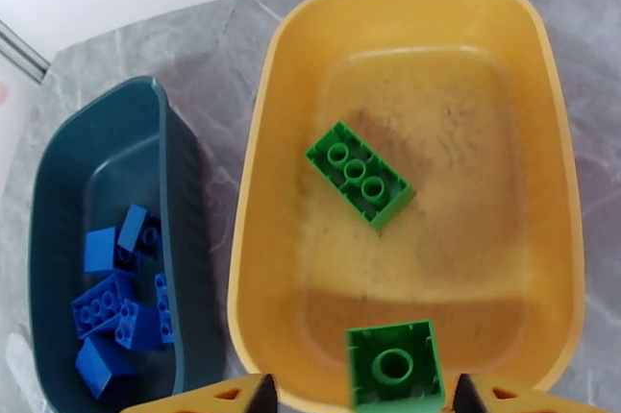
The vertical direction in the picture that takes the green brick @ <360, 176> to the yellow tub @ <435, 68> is up.
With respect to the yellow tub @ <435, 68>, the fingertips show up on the left side of the frame.
